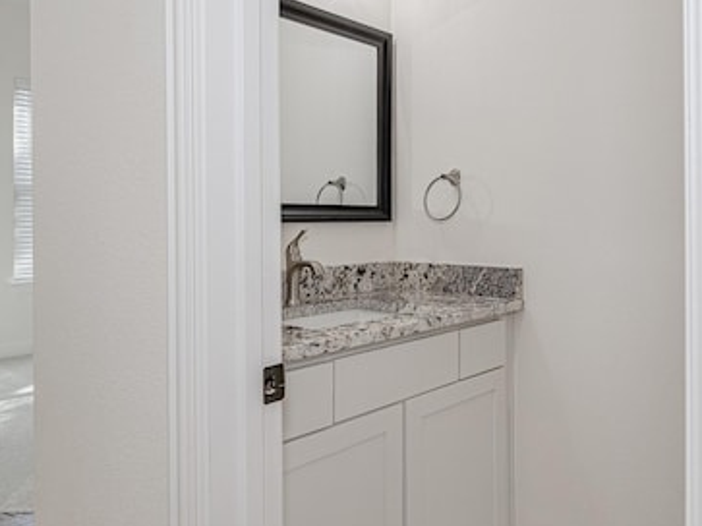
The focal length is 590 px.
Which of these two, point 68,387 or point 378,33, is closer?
point 68,387

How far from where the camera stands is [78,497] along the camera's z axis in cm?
133

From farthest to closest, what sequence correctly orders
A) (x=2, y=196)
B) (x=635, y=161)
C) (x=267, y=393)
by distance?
(x=2, y=196) > (x=635, y=161) > (x=267, y=393)

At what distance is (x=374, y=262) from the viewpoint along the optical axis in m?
2.24

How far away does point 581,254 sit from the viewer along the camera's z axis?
1.76m

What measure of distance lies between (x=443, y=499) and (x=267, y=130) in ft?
3.88

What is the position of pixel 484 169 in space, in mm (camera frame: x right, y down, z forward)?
(465, -325, 2003)

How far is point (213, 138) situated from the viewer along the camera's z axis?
1.00 meters

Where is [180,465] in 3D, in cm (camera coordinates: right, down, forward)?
(-27, 33, 103)

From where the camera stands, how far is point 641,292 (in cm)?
162

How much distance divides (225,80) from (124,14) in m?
0.31

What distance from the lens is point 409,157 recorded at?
89.0 inches

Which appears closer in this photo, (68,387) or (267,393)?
(267,393)

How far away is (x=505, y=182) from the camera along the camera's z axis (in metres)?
1.94

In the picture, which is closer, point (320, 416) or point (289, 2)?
point (320, 416)

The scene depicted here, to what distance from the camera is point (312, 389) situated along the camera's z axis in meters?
1.34

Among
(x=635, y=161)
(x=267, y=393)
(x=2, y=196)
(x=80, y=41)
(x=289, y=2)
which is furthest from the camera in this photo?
(x=2, y=196)

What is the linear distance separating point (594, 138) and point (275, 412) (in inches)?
48.6

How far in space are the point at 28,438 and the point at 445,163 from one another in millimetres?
2637

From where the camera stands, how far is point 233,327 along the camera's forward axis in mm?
1028

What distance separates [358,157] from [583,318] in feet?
3.22

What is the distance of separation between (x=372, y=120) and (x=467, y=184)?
454 mm

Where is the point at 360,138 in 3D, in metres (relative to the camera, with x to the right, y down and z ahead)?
(0.04, -0.46, 2.20)
